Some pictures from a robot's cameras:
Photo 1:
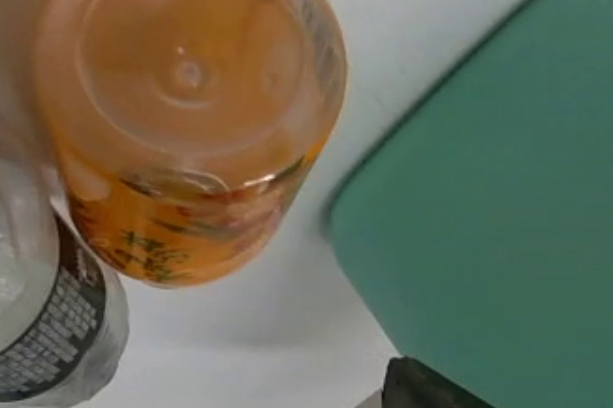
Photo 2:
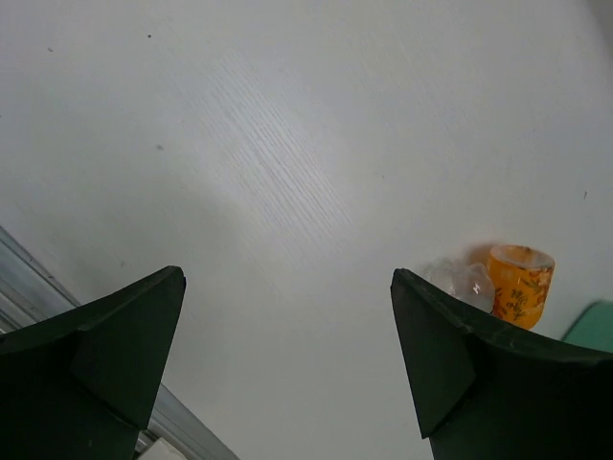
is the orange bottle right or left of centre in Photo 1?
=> left
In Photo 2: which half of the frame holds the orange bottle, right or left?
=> right
